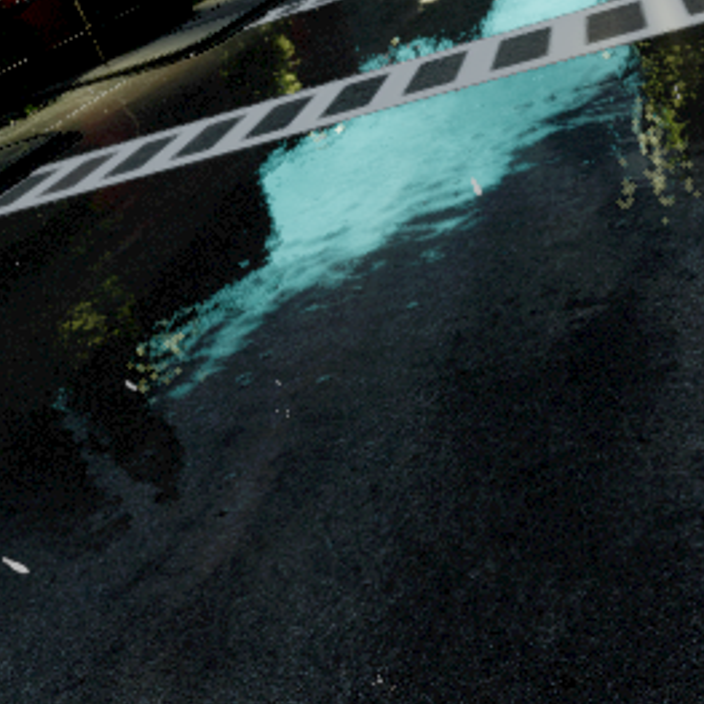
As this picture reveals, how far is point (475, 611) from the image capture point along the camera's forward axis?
4.03m

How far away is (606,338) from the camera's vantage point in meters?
5.46

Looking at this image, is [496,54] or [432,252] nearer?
[432,252]

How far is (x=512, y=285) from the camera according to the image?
6.49m

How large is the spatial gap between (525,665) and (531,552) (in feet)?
2.04

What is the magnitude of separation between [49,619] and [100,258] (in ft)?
21.2

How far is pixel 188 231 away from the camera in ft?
34.4

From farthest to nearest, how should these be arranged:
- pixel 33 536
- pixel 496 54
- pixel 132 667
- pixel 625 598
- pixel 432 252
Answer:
1. pixel 496 54
2. pixel 432 252
3. pixel 33 536
4. pixel 132 667
5. pixel 625 598

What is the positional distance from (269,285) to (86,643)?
4058 millimetres

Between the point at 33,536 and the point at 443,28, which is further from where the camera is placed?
the point at 443,28

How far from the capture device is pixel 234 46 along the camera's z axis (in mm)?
24372

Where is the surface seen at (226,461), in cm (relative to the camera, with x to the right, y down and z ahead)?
(-83, 70, 582)

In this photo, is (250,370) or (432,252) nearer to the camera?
(250,370)

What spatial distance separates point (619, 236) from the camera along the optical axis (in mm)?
6542

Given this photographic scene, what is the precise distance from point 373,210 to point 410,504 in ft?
15.5

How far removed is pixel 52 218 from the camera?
13519 millimetres

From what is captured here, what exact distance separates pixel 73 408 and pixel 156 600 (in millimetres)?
2900

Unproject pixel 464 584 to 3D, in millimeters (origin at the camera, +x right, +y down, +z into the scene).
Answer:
(541, 1084, 4187)

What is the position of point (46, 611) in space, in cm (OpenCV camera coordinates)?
(-174, 146, 516)

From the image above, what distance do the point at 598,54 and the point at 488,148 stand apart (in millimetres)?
2979

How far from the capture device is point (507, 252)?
698 cm

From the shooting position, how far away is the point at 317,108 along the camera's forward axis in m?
13.9

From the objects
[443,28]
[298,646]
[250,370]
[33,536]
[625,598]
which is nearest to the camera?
[625,598]
